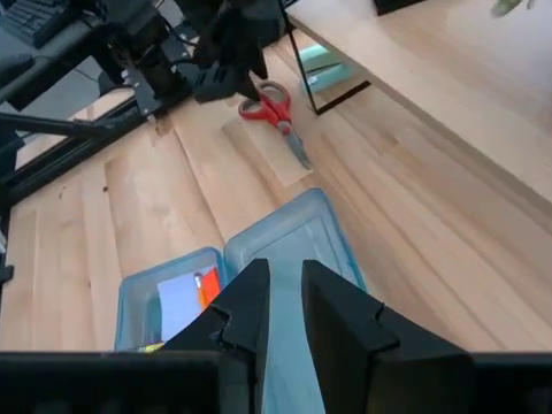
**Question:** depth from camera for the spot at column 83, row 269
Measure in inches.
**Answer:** 19.3 in

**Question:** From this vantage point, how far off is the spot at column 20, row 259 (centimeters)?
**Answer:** 55.3 cm

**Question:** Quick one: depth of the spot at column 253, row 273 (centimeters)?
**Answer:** 9.5 cm

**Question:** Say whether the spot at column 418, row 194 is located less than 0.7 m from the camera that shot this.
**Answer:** yep

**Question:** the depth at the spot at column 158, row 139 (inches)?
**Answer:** 24.1 in

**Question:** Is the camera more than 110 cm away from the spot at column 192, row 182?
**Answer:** nope

